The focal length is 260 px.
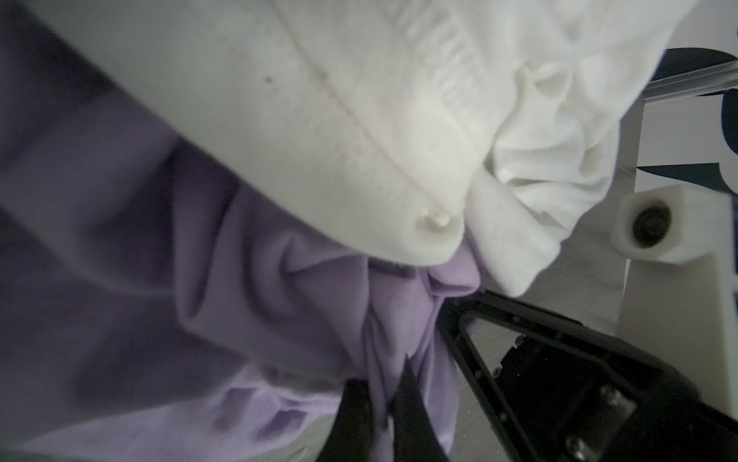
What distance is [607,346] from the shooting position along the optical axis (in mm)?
84

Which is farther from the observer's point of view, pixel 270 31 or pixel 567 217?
pixel 567 217

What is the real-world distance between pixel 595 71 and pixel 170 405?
0.549 ft

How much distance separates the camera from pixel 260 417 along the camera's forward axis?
0.104 m

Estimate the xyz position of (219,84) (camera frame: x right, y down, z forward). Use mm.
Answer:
(-30, -25, 50)

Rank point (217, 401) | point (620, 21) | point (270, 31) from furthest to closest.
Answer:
point (217, 401) → point (620, 21) → point (270, 31)

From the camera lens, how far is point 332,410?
0.122 meters

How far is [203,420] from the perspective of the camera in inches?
3.64

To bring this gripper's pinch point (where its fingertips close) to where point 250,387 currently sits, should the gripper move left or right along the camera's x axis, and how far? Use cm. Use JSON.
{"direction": "left", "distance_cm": 4.6}

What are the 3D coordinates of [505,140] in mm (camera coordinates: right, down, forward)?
(41, -24, 81)

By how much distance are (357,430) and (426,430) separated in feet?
0.053

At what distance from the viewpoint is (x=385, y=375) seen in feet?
0.244

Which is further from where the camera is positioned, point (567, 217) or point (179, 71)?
point (567, 217)

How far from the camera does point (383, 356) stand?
0.076 metres

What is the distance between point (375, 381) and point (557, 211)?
9.5 centimetres

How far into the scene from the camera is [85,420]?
7.1 cm

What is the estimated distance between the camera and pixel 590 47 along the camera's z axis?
7.0 cm

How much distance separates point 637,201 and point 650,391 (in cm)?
7.7

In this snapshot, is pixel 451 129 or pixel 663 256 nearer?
pixel 451 129

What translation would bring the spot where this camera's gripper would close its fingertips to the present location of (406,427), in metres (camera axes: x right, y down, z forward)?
(0.008, -0.005, -0.033)

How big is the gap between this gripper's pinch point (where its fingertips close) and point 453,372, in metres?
0.039

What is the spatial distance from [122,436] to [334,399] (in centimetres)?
7.1

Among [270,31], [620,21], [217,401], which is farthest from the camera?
[217,401]

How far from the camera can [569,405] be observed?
8.7 centimetres

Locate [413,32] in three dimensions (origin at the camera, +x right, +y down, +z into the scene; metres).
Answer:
(0.007, -0.032, 0.047)

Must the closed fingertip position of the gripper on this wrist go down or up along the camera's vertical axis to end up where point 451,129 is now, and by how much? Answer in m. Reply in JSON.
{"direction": "up", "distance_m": 0.070}

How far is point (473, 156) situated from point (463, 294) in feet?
0.170
